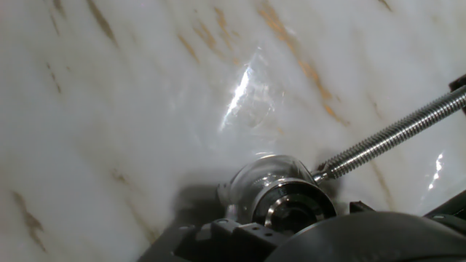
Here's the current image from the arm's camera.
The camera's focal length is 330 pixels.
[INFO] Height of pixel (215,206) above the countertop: 0 millimetres.
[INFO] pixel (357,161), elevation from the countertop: 19 millimetres.
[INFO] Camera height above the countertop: 281 millimetres.
